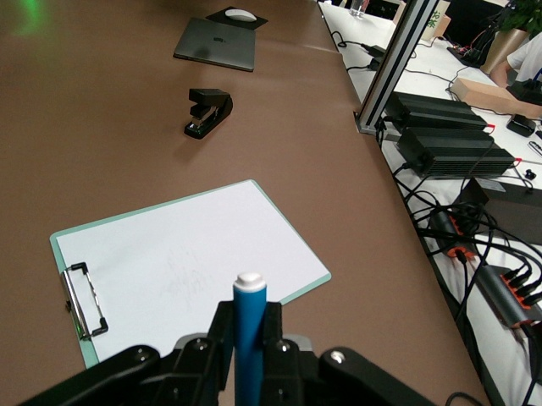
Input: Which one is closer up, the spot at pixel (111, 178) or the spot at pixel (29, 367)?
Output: The spot at pixel (29, 367).
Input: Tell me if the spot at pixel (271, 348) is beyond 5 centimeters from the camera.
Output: Yep.
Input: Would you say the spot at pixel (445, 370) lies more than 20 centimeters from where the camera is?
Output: Yep.
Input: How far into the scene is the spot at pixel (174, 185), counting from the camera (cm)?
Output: 52.4 centimeters.
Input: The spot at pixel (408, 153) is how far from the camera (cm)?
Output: 74.4 centimeters.
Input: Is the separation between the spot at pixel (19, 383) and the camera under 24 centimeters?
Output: Nope.
